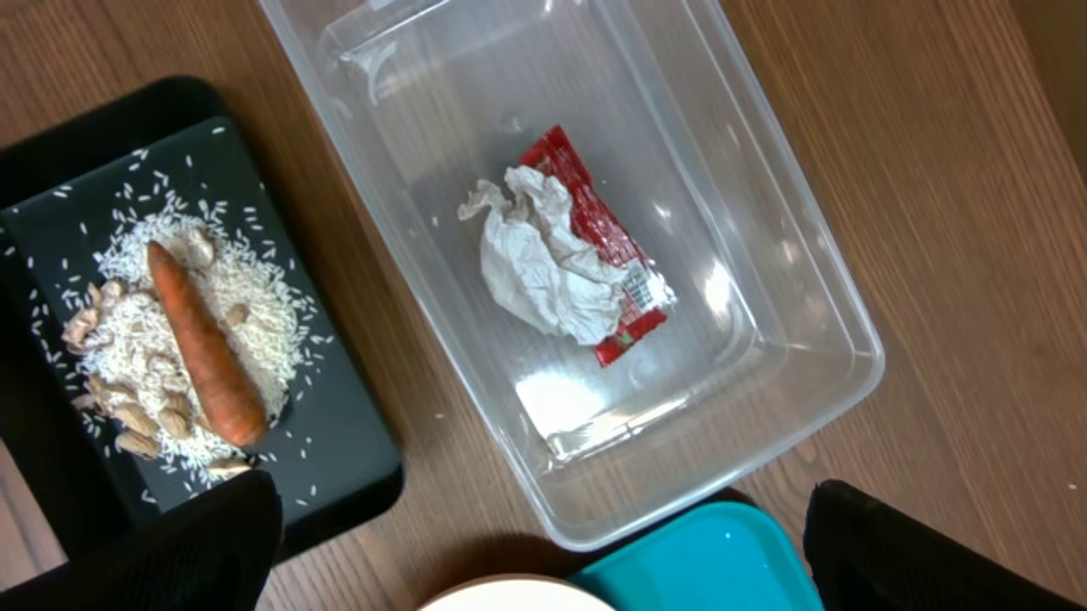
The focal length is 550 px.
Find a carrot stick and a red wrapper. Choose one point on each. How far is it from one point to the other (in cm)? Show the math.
Carrot stick: at (228, 396), depth: about 31.5 cm
Red wrapper: at (552, 158), depth: about 30.3 cm
Difference across the image: about 22.9 cm
Depth difference = 31.5 - 30.3 = 1.2 cm
Distance = sqrt(difference across the image^2 + depth difference^2) = sqrt(22.9^2 + 1.2^2) = 22.9 cm
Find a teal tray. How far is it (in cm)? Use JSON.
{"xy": [715, 562], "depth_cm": 37.0}
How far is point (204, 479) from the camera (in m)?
0.340
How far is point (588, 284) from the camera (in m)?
0.298
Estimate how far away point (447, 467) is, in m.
0.356
